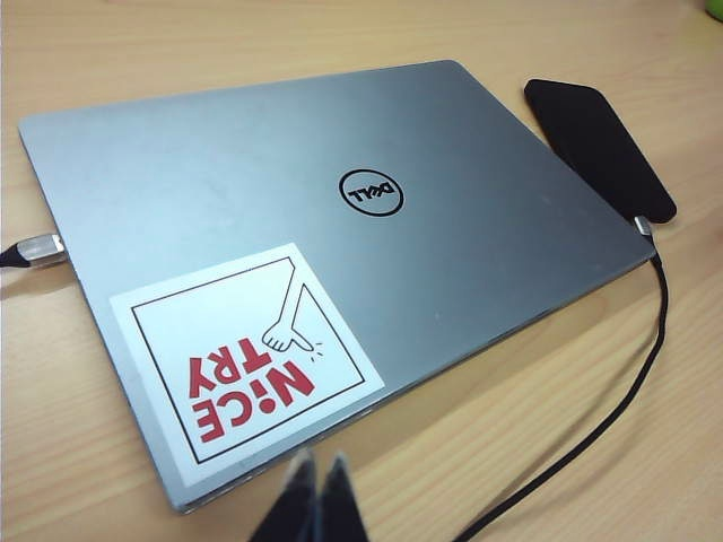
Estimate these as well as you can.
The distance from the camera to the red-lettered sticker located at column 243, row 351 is 0.22 metres.
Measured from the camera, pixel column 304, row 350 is 0.23 metres away.
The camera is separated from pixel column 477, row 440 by 0.25 metres.
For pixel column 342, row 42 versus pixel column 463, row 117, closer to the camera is pixel column 463, row 117.
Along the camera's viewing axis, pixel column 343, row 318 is 0.25 metres out.
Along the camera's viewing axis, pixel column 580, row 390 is 0.28 metres out.
